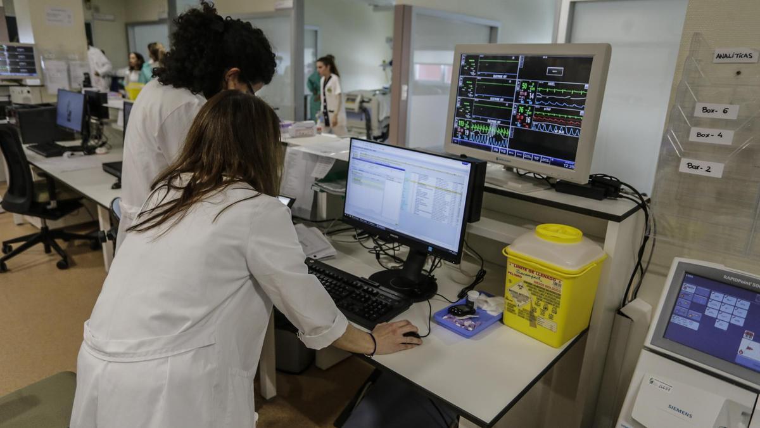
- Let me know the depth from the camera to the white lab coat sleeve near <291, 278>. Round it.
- Around 129 centimetres.
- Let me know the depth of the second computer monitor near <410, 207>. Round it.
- Around 177 centimetres.
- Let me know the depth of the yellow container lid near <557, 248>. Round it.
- Around 153 centimetres.
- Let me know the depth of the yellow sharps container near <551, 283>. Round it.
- Around 152 centimetres.
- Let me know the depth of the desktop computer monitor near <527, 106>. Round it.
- Around 172 centimetres.
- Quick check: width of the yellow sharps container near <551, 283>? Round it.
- 22 centimetres wide.
